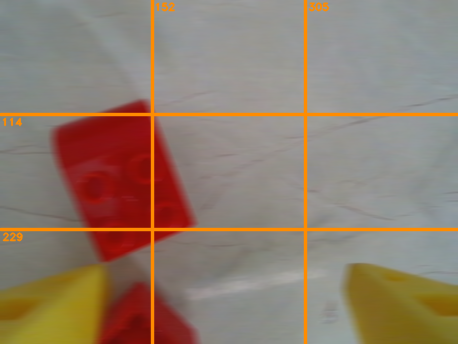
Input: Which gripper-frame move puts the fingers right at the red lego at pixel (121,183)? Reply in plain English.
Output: To bring the fingertips to the red lego at pixel (121,183), the gripper must move 3.2 cm left, 3.2 cm up and 0.7 cm forward.
